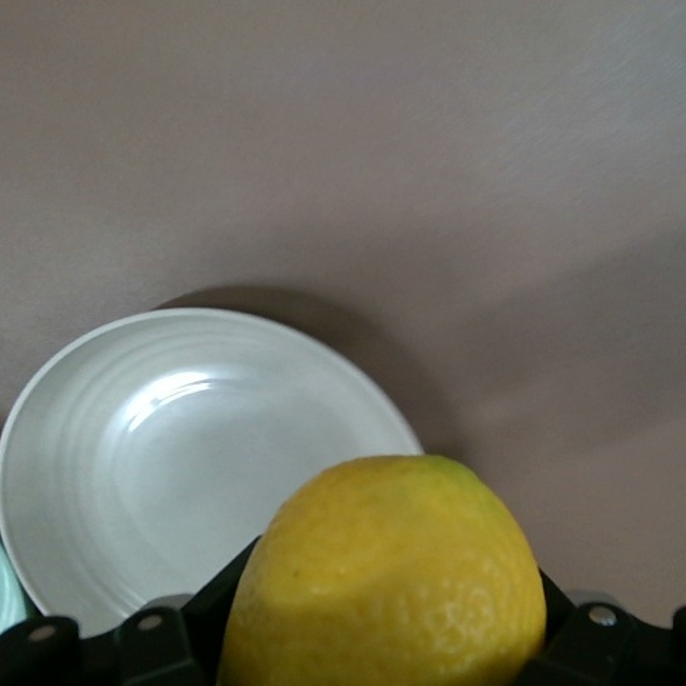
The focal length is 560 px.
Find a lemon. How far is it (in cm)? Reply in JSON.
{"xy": [395, 572], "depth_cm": 9.7}
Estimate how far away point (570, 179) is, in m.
0.220
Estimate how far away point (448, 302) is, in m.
0.234
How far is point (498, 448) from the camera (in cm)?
24.8
